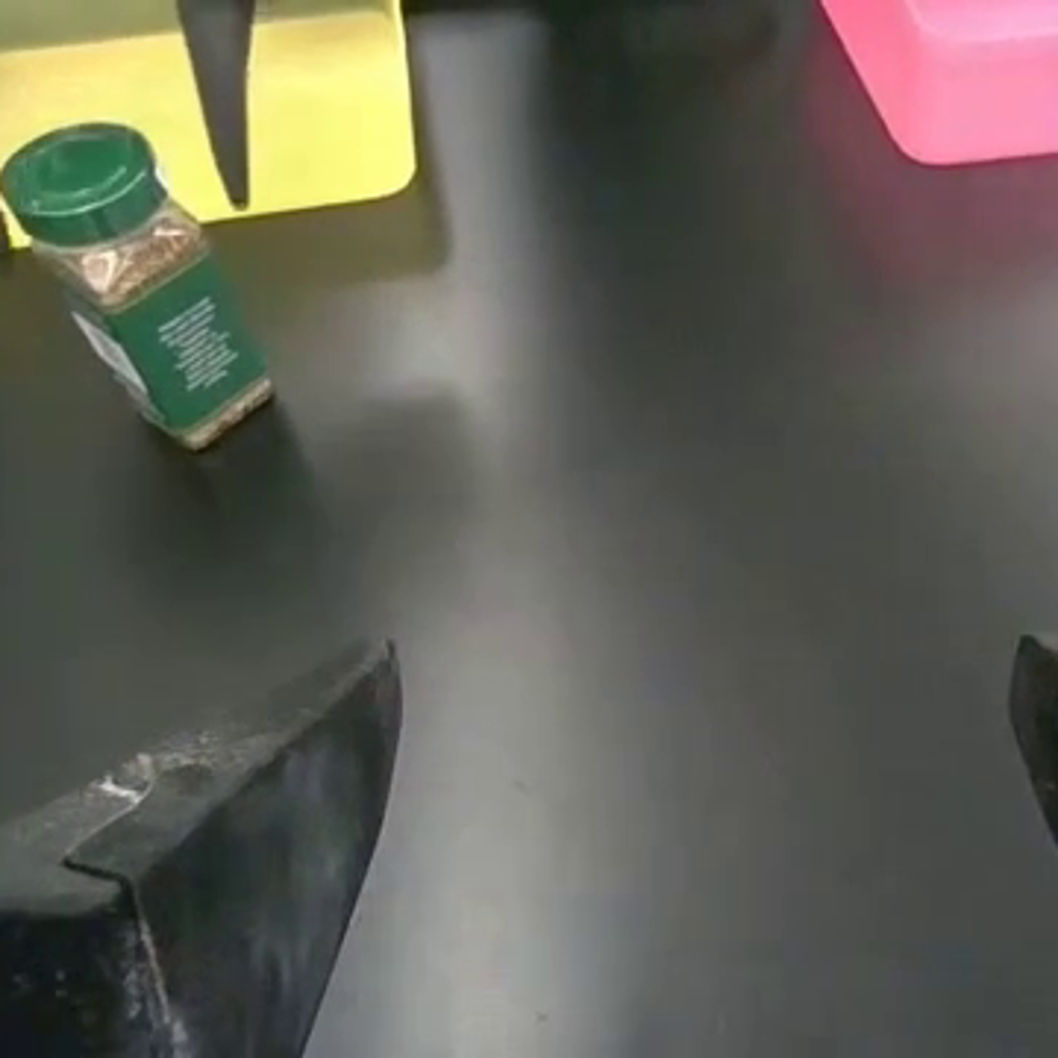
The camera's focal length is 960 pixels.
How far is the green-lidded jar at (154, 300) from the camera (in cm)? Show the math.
True size ≈ 10.8 cm
Endpoints: (56, 134), (228, 425)
Size in pixels = √((228 - 56)² + (425 - 134)²) = 338 px
Distance from the camera = focal length × true size / size in pixels = 960 × 10.8 / 338 = 30.7 cm
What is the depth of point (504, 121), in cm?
47.6
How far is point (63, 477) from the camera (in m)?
0.35
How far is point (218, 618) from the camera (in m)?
0.32
